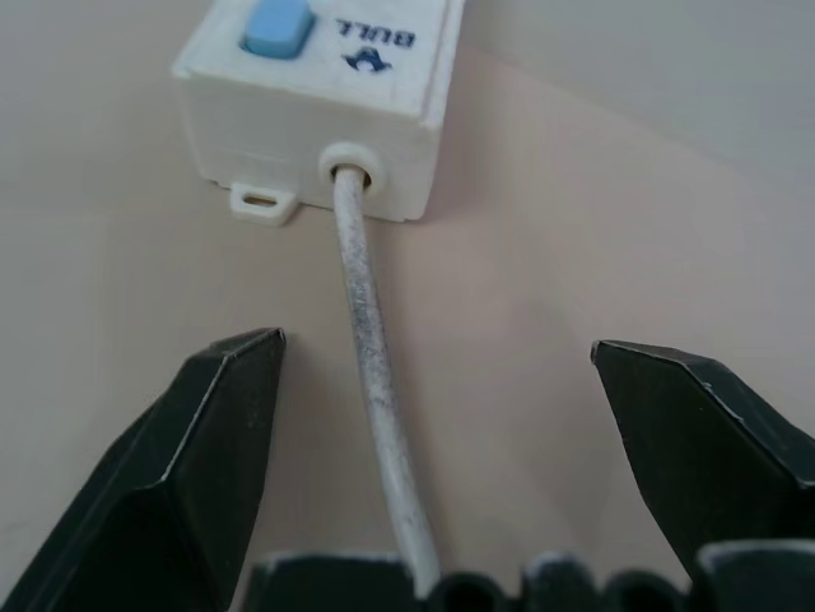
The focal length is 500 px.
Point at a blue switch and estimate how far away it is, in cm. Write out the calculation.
Position in the image: (278, 28)
Edges: (246, 29), (310, 29)
Apparent span = 310 - 246 = 64 px
Actual span ≈ 1.4 cm
Depth = focal length × actual span / apparent span = 500 × 1.4 / 64 = 10.9 cm
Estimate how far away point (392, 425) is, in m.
0.088
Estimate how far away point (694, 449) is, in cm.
7.0
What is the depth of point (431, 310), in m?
0.111
